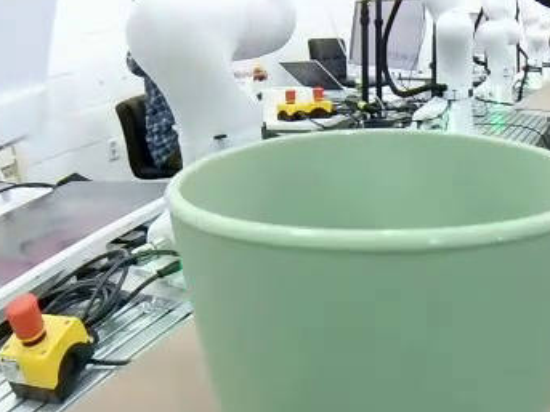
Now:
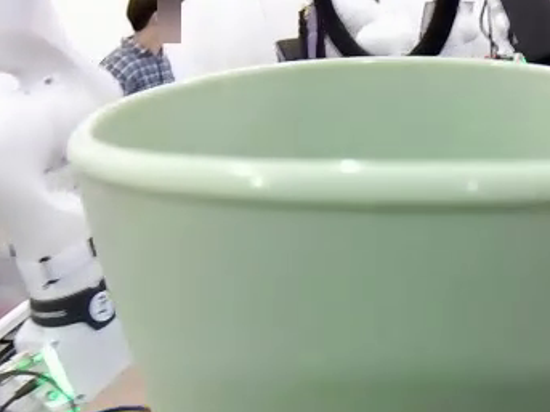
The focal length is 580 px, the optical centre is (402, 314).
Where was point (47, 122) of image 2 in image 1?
[243, 13]
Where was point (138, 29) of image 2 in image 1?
hidden
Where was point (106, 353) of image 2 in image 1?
hidden
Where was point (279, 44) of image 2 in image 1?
[312, 42]
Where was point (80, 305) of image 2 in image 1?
hidden
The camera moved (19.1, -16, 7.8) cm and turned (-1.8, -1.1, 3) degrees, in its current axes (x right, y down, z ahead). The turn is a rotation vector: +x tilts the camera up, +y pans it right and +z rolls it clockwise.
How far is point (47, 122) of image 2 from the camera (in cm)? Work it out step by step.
Same point in image 1: (243, 13)
Lens distortion: too large to triangulate
Depth ≈ 52.8 cm
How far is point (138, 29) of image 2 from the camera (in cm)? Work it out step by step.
Same point in image 1: hidden, so can't triangulate
Depth ≈ 219.4 cm
